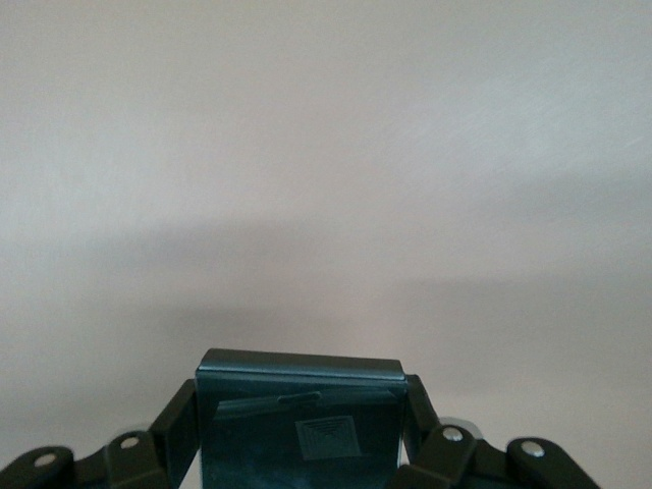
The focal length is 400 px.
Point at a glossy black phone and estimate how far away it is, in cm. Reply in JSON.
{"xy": [302, 427], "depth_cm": 13.9}
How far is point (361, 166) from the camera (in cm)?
27.8
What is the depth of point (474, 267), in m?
0.284
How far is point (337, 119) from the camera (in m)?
0.275
